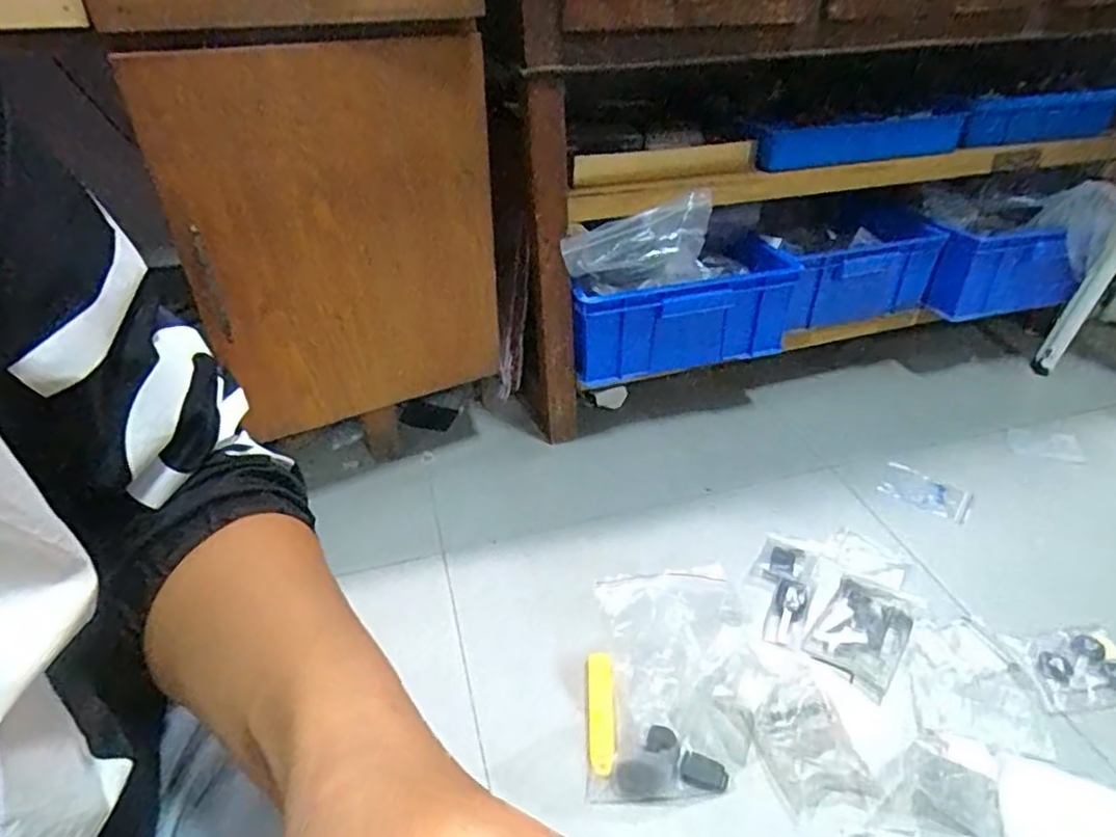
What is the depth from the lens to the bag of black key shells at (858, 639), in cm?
75.3
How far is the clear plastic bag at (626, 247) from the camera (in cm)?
87.7
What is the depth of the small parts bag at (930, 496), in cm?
94.4
